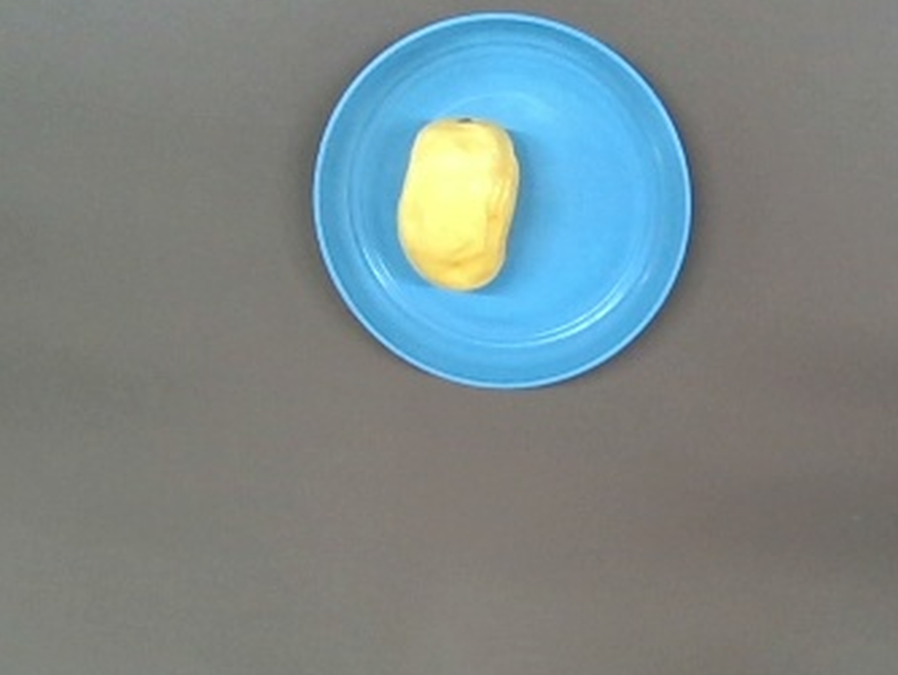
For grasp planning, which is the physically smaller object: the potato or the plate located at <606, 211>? The potato
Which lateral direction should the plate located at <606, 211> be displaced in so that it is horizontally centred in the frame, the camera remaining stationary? Left
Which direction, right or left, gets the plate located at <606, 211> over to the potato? Left
